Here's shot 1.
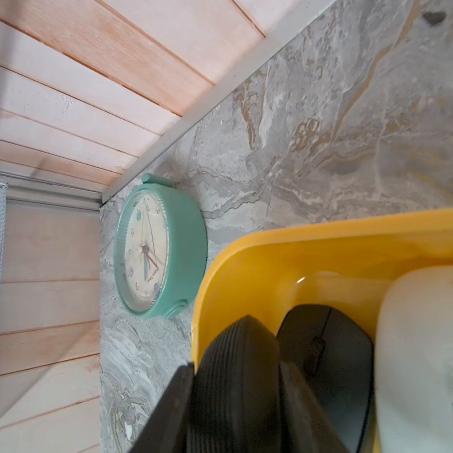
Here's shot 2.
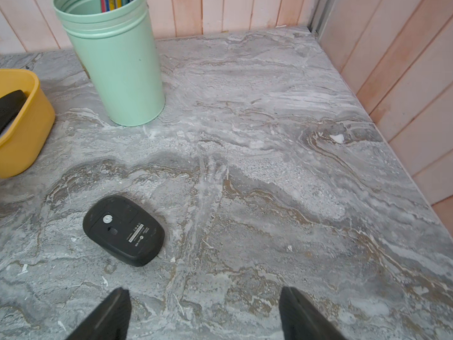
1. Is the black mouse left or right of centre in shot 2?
left
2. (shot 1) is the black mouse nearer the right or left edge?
right
